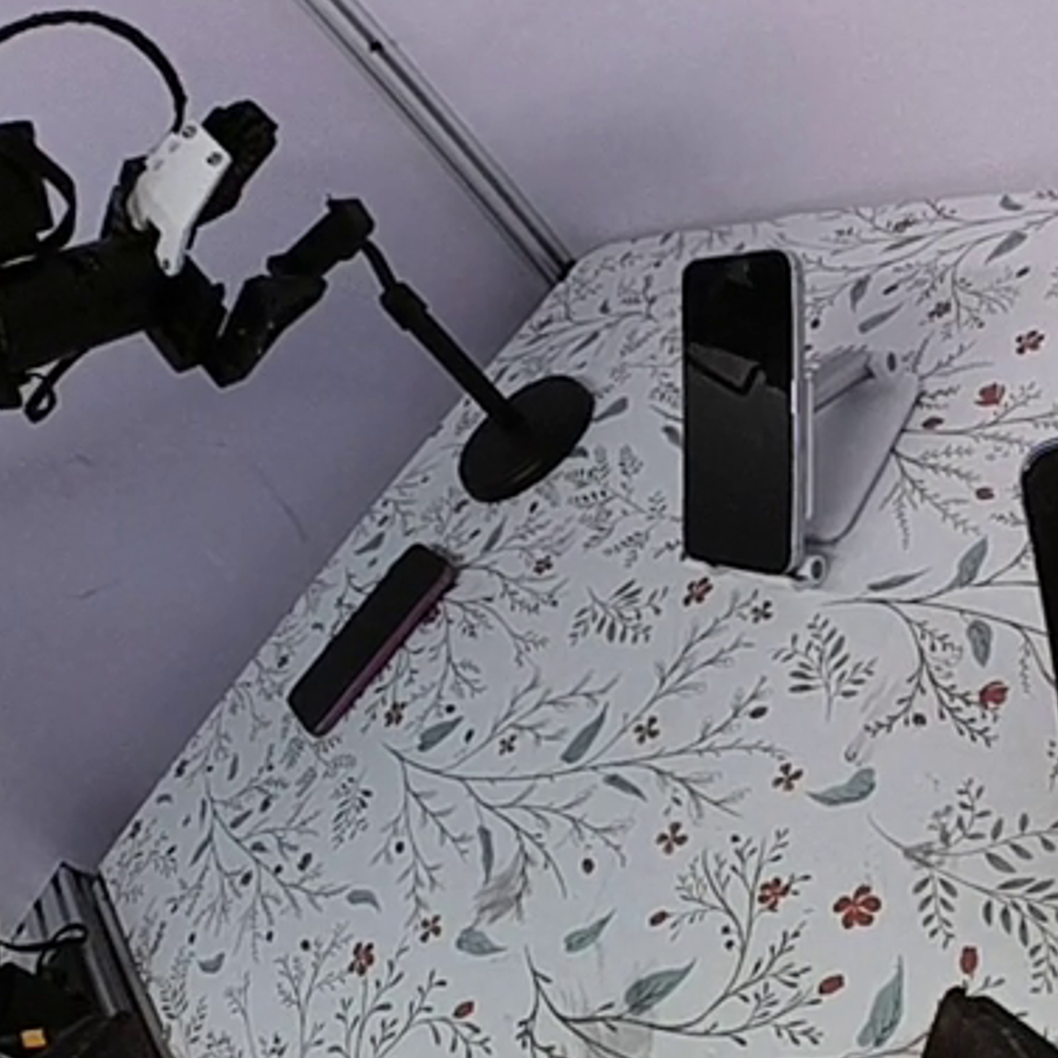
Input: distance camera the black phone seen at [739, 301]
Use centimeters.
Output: The estimated depth of the black phone seen at [739, 301] from the camera is 41.0 cm.
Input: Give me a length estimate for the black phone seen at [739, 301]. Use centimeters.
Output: The object referred to as the black phone seen at [739, 301] is roughly 14.3 cm long.
